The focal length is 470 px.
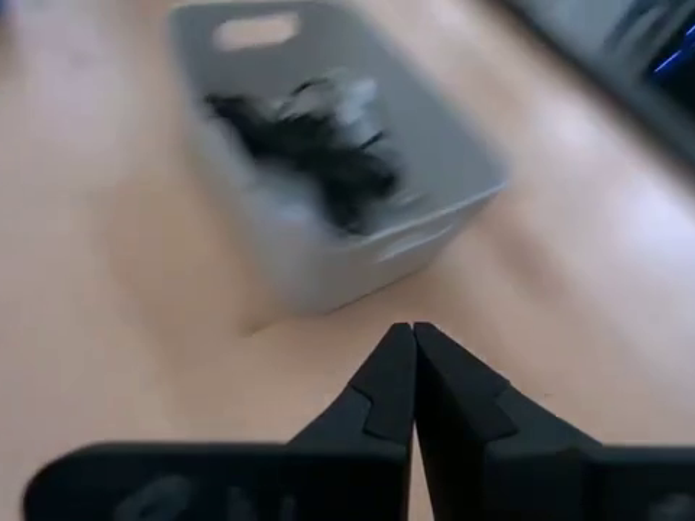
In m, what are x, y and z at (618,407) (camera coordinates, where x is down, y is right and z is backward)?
(0.095, 0.176, -0.296)

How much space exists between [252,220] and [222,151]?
0.138 feet

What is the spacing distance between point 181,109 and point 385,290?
0.21 m

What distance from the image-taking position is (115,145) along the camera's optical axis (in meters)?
0.33

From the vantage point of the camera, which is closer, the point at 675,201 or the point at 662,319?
the point at 662,319

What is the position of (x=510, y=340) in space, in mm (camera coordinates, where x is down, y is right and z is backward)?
(53, 108, -306)

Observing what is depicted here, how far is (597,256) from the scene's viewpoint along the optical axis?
37.2 cm

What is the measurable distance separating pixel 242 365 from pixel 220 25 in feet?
0.70

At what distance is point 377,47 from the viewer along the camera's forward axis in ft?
1.09

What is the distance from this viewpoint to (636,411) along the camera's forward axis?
11.67 inches

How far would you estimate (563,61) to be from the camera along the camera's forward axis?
559 mm

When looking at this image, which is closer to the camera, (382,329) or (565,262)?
(382,329)

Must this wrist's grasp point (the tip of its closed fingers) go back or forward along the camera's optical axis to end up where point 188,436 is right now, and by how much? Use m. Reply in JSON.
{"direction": "forward", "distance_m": 0.123}

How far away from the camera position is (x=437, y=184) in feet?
1.08

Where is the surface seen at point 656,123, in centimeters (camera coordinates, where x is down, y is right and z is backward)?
(-15.2, 34.3, -50.3)

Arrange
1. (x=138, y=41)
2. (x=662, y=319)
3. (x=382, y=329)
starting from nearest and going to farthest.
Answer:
(x=382, y=329), (x=662, y=319), (x=138, y=41)

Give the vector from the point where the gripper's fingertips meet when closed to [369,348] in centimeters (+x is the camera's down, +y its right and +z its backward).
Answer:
(3.3, -0.3, -17.2)

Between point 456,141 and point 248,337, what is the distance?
178 mm

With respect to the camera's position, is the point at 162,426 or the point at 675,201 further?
the point at 675,201

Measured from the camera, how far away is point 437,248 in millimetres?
300

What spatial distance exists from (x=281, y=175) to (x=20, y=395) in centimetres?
19.3

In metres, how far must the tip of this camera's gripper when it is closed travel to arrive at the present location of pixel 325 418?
0.05

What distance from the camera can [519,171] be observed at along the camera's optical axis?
16.26 inches

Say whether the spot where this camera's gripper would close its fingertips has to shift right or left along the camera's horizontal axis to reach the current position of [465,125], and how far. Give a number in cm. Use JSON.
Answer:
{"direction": "right", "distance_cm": 5.8}

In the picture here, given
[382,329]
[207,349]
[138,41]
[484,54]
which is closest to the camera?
[207,349]

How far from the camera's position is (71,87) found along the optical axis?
0.35 m

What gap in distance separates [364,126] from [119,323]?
0.20 metres
